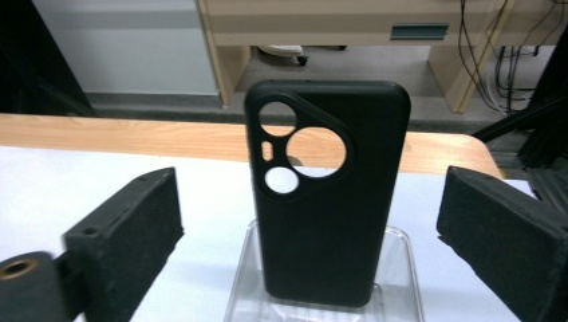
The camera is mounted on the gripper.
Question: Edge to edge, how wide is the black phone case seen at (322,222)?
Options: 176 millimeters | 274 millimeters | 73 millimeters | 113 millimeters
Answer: 73 millimeters

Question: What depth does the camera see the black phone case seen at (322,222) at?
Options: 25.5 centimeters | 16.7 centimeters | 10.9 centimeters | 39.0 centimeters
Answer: 16.7 centimeters

